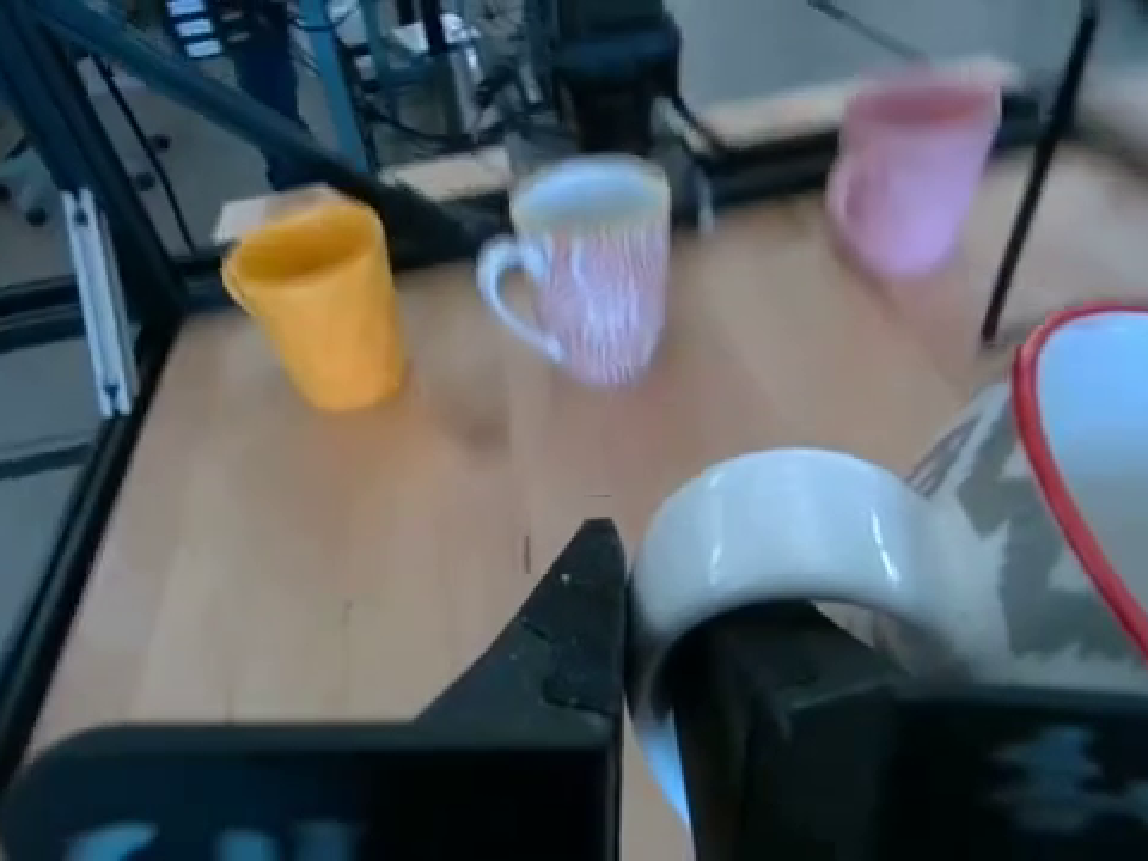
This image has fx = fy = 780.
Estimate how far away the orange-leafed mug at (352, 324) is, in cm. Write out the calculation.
Actual span ≈ 12.1 cm
Edge pixels: (278, 220), (399, 389)
Span in the image = √((399 − 278)² + (389 − 220)²) = 208 px
Depth = focal length × actual span / span in the image = 780 × 12.1 / 208 = 45.4 cm
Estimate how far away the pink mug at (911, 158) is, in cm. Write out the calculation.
Actual span ≈ 12.3 cm
Edge pixels: (882, 277), (931, 79)
Span in the image = √((931 − 882)² + (277 − 79)²) = 204 px
Depth = focal length × actual span / span in the image = 780 × 12.3 / 204 = 47.0 cm
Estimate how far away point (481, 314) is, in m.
0.533
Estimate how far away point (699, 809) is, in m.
0.074
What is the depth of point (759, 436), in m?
0.414
